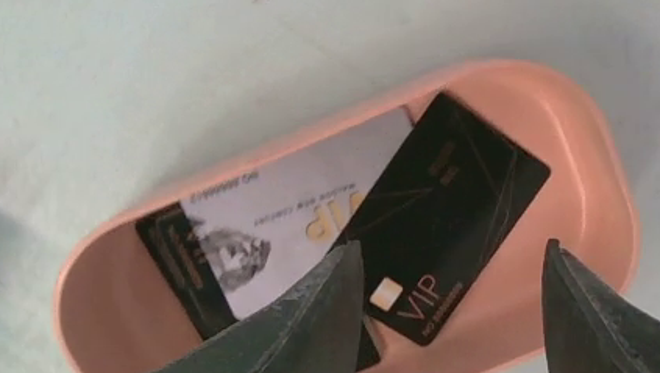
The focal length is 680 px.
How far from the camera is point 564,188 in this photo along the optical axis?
24.6 cm

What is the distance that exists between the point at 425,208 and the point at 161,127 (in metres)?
0.099

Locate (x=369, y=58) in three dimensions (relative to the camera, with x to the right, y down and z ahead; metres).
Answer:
(0.015, -0.046, 0.246)

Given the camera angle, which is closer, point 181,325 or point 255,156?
point 255,156

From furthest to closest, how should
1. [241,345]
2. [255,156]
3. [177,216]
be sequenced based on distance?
[177,216], [255,156], [241,345]

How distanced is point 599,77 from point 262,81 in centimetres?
12.6

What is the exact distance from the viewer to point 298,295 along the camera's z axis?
0.114 meters

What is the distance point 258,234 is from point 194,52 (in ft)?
0.225

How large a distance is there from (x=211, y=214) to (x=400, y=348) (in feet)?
0.288

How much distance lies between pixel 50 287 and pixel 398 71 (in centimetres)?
15.3

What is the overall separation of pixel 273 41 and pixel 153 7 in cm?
4.2

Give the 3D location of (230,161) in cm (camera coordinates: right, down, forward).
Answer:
(-3.4, -0.9, 24.7)

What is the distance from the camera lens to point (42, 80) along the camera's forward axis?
0.838 ft

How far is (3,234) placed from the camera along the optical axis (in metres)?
0.270

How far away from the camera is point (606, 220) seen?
232 mm

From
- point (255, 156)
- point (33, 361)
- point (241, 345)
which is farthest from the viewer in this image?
point (33, 361)

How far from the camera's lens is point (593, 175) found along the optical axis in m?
0.235

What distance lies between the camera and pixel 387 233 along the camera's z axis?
25.2 cm

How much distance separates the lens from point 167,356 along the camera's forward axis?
0.890 feet

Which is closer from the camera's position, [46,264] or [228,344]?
[228,344]

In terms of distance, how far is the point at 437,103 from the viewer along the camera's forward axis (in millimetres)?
242

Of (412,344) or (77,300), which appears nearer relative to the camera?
(77,300)

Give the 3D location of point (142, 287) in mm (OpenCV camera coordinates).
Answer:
(-67, 37, 265)
